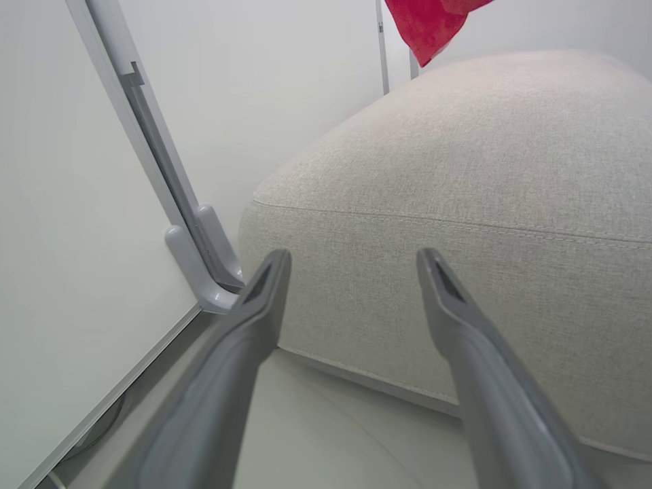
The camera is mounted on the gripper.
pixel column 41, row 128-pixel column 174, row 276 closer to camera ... pixel column 41, row 128
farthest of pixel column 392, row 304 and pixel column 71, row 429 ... pixel column 71, row 429
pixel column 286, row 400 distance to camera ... 0.559 m
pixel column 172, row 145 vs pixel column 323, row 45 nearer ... pixel column 172, row 145
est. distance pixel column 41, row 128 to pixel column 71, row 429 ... 0.420 m
